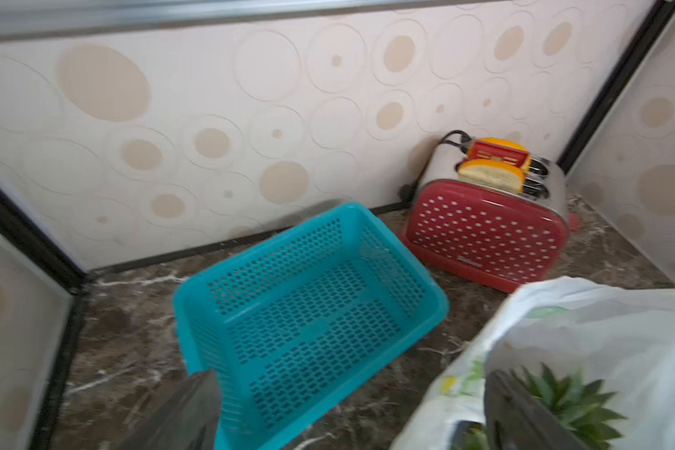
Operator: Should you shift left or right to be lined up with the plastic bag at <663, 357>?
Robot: right
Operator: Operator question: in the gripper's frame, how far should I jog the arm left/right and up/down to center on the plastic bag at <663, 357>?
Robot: right 0.251 metres / down 0.119 metres
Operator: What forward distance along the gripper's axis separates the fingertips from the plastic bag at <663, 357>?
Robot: approx. 0.108 metres
